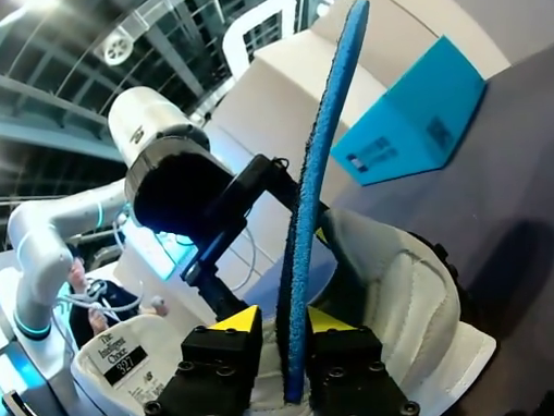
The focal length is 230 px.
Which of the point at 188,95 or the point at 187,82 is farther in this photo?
the point at 188,95

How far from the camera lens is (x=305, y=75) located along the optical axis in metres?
1.58

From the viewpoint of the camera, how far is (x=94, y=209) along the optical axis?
0.43 m

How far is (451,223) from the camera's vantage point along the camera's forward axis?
0.617 ft

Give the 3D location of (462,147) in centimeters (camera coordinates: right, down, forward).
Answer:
(28.2, -9.9, 25.9)

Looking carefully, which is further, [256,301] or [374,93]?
[374,93]

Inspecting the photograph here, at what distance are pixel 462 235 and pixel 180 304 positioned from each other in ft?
8.37

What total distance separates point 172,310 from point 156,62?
4.78m

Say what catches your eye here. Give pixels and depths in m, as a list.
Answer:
- insole [318, 161]: 0.085 m

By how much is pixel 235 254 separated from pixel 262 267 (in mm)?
286

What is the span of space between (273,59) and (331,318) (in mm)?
1911

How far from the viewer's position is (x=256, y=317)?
0.339 ft

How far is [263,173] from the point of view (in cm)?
17.5

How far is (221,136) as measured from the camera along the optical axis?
193.5cm

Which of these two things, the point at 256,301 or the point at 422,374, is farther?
the point at 256,301

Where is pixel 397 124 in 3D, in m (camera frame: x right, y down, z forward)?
(0.182, -0.130, 0.298)

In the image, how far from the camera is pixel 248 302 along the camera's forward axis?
712 millimetres

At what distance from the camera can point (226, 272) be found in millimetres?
2103
